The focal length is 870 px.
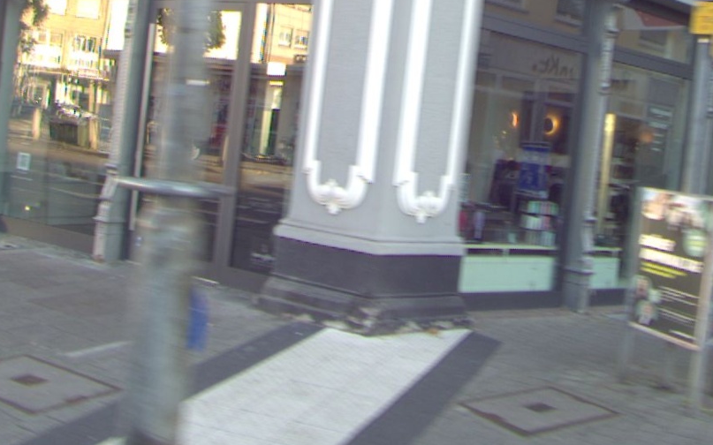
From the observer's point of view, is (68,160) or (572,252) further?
(68,160)

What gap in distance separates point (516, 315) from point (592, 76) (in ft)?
7.66

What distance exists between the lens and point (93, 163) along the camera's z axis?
422 inches

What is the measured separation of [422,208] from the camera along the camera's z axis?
6.54 meters

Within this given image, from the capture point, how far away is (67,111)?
1001 centimetres

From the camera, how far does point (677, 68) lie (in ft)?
29.2

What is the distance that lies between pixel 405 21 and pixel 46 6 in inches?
170

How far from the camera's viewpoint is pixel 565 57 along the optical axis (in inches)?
414

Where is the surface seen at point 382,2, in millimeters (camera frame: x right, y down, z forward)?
(188, -1543, 6238)

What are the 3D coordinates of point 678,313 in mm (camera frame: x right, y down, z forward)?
(1986, 538, 5354)

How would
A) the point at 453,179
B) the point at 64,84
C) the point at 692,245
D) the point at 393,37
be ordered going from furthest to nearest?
1. the point at 64,84
2. the point at 453,179
3. the point at 393,37
4. the point at 692,245

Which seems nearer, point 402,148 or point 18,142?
point 402,148

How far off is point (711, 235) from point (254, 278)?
3.72m

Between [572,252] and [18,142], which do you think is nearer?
[572,252]

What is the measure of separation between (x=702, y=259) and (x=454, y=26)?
2.45m

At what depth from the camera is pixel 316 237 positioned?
659 cm

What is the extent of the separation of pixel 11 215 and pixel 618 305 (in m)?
6.40

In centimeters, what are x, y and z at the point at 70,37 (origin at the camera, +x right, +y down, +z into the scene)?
(-333, -208, 1017)

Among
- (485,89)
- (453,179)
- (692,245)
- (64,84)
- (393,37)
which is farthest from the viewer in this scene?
(485,89)

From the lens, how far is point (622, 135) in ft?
29.6

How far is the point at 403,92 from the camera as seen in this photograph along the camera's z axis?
6290mm

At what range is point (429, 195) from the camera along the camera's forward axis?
6529 mm

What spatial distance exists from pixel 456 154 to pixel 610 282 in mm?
3216
